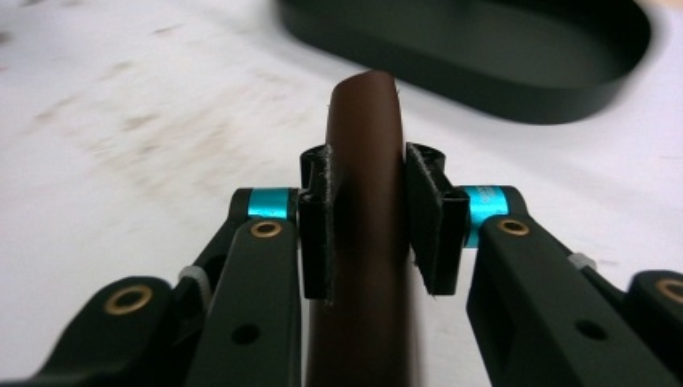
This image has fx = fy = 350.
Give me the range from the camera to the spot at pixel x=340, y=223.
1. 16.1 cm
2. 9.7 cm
2
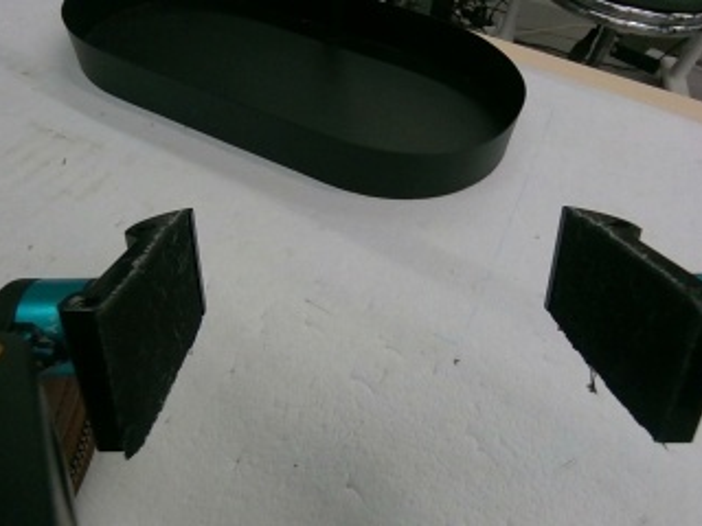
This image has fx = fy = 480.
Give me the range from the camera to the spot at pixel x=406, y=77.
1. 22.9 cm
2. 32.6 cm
2
